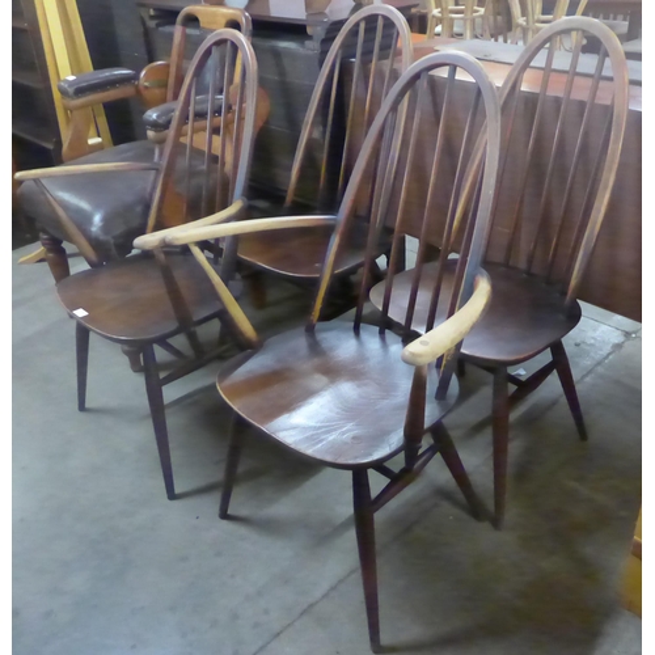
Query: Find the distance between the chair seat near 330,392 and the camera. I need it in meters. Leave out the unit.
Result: 1.71
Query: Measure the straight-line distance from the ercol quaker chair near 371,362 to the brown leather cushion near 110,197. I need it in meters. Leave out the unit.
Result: 0.84
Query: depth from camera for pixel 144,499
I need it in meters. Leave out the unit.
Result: 2.05
